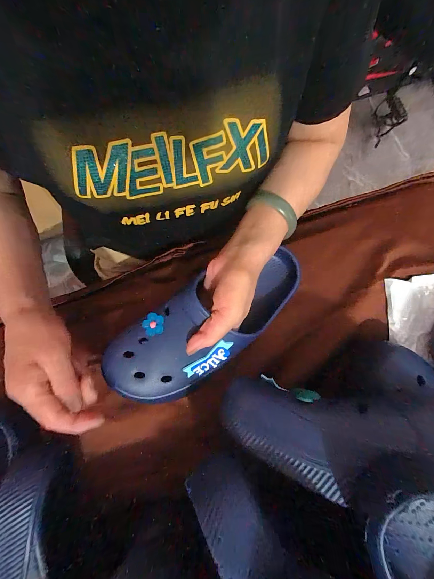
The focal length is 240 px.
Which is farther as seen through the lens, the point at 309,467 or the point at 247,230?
the point at 247,230

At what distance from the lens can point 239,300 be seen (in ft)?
0.753

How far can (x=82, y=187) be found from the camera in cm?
21.2

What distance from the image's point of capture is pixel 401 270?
33.7 centimetres

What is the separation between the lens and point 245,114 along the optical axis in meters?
0.196

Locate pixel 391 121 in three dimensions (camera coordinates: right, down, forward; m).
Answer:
(0.682, -0.659, 0.955)

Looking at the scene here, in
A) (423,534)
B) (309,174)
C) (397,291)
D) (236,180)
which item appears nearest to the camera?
(423,534)

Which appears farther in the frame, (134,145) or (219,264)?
(219,264)

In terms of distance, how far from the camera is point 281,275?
31.8 centimetres

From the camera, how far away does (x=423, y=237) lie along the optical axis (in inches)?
13.92

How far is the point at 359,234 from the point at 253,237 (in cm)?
20.0

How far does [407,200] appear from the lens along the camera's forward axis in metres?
0.365

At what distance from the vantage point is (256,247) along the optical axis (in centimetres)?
24.7

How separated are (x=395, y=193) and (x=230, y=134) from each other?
302 millimetres

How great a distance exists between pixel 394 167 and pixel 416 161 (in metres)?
0.101

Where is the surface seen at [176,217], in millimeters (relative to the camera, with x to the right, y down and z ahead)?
(-47, -83, 279)

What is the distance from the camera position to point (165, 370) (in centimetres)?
26.6

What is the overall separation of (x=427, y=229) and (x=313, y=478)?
0.371 m

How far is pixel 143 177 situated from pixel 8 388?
8.38 inches

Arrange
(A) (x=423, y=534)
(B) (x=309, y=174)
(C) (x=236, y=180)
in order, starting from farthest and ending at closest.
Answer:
1. (B) (x=309, y=174)
2. (C) (x=236, y=180)
3. (A) (x=423, y=534)

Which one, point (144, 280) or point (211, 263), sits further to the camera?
point (144, 280)

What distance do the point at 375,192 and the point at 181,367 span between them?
37.4cm

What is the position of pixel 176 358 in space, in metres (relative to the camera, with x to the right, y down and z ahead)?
(-0.044, 0.075, 0.263)
